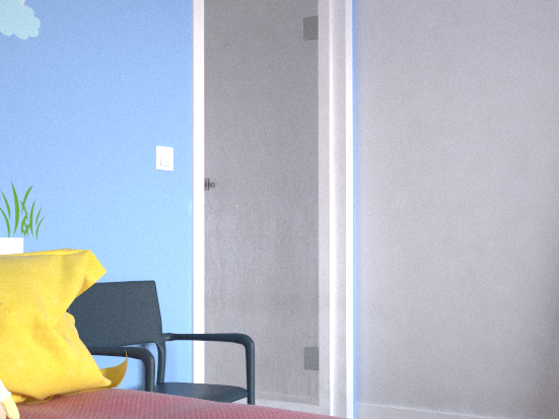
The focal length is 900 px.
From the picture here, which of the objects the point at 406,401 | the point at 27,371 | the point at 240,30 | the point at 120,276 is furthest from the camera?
the point at 240,30

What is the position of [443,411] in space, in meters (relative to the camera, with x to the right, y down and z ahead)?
(0.70, 0.86, 3.76)

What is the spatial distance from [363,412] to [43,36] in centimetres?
218

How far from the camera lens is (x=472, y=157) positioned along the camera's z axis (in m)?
3.72

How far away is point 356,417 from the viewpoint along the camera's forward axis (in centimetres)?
402

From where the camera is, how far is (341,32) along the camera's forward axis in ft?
13.3

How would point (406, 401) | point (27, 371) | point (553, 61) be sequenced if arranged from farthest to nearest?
1. point (406, 401)
2. point (553, 61)
3. point (27, 371)

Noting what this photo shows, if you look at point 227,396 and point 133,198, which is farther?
point 133,198

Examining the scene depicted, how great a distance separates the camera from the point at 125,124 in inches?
118

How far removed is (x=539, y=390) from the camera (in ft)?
11.5

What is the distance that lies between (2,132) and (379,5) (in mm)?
1995

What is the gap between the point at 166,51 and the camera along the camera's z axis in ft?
10.4

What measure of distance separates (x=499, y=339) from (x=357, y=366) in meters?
0.71

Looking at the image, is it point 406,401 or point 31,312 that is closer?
point 31,312

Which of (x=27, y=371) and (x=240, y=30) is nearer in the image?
(x=27, y=371)

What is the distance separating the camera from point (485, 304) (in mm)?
3661

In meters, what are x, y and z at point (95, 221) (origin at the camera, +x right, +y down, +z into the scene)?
(-0.58, 0.04, 2.88)

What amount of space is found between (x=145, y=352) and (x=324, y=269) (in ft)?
5.50

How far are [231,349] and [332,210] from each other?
2.81 feet

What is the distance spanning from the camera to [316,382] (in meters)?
4.03

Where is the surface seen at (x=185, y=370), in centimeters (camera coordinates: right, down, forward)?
(-33, 57, 318)

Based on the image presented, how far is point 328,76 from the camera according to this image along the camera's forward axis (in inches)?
159

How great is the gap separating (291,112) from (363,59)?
0.41 meters
